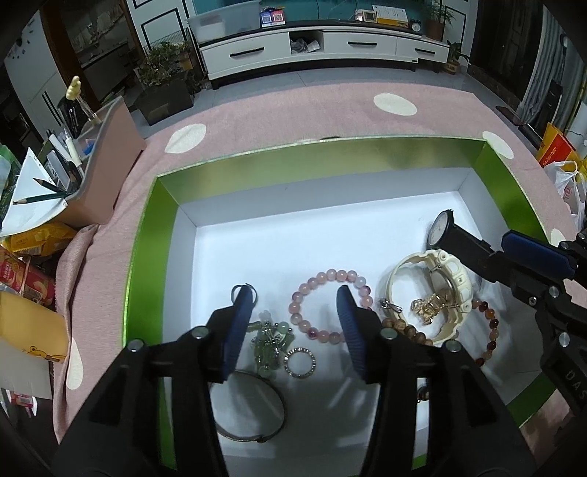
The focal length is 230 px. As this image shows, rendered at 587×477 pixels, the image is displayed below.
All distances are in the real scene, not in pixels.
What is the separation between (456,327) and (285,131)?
26.8cm

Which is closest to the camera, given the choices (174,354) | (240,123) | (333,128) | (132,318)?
(174,354)

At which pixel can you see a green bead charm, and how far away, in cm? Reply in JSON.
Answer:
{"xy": [271, 343], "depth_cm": 13.8}

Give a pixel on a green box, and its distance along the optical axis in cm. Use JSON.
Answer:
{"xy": [146, 235], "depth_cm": 12.1}

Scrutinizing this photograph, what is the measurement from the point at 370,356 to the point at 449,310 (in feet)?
0.338

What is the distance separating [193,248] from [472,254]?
0.726 ft

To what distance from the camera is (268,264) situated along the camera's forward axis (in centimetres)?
17.4

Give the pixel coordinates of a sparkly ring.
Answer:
[300,363]

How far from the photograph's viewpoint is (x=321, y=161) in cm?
14.7

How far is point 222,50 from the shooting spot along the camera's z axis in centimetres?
107.1

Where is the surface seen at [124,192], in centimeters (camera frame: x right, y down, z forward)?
(-23.3, -5.5, 24.3)

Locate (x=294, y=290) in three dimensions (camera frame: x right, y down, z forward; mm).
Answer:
(1, 43, 162)

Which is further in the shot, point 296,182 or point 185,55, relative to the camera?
point 185,55

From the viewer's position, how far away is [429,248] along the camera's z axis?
15.9 centimetres

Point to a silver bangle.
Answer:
[253,429]

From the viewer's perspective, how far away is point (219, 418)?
0.372 feet

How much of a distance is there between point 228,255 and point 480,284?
0.221 metres

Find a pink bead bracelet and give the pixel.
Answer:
(327, 306)

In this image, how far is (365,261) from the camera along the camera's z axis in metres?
0.167

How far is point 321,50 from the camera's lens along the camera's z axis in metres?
1.229

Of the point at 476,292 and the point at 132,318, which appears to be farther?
the point at 476,292

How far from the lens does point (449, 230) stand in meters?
0.134
